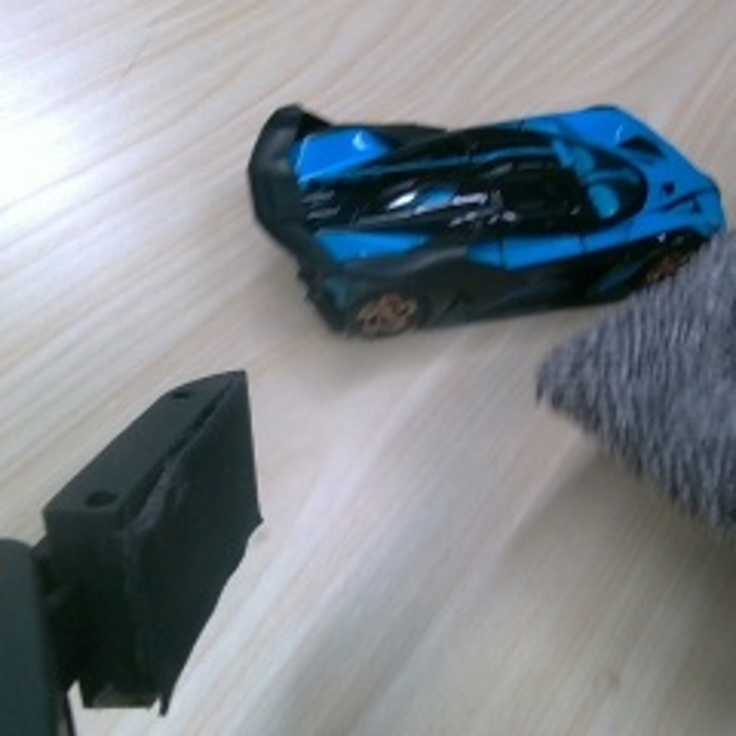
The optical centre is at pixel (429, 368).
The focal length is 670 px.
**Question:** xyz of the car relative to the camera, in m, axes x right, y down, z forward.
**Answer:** 0.034, -0.045, 0.190

